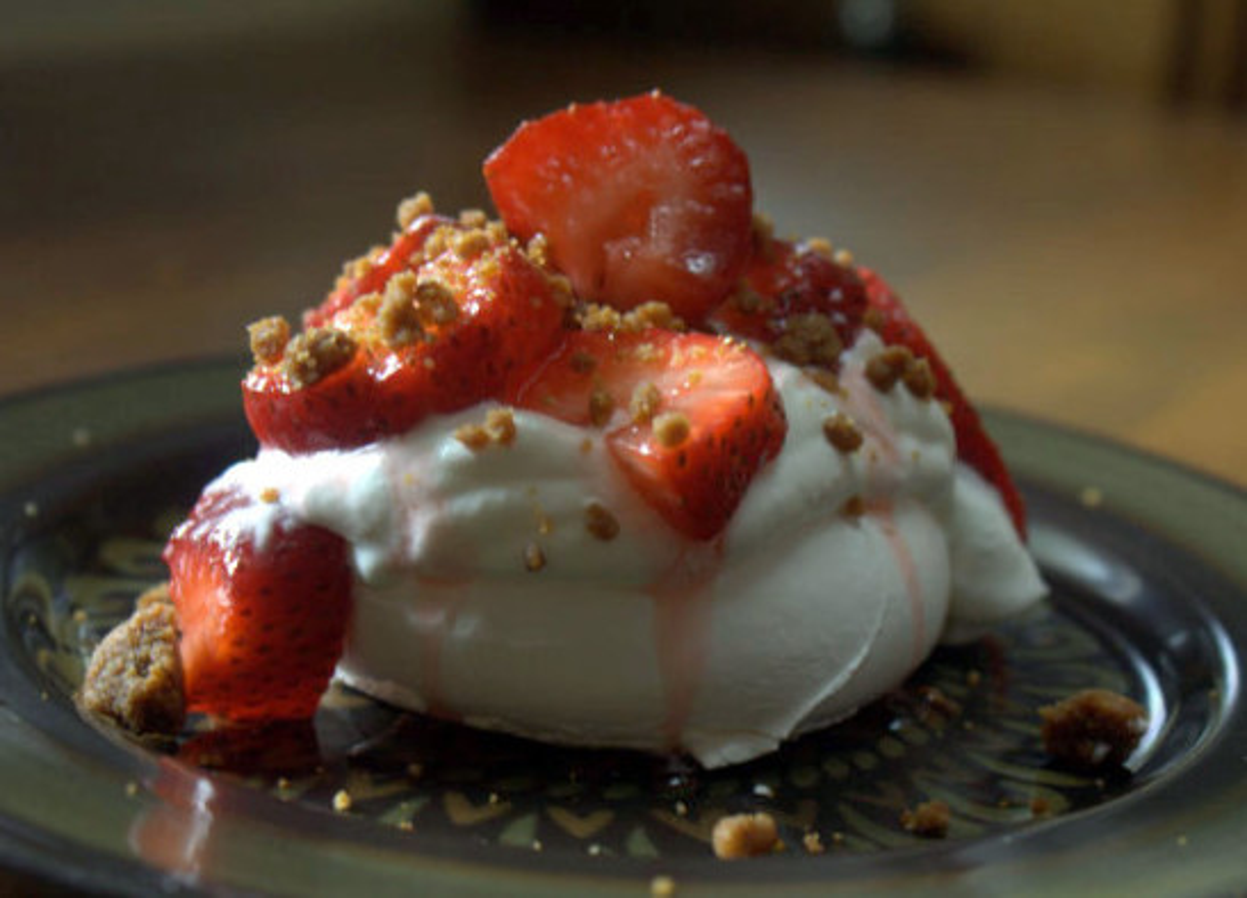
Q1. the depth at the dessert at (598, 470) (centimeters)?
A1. I'd say 28.0 centimeters.

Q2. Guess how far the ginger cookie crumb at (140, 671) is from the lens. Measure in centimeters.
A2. About 28.1 centimeters.

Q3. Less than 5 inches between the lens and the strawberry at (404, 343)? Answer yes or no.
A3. No.

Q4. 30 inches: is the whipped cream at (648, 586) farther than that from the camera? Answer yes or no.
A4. No.

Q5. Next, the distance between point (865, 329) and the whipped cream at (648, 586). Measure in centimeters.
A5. Around 4.9 centimeters, point to point.

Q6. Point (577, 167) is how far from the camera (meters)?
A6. About 0.302 meters from the camera.

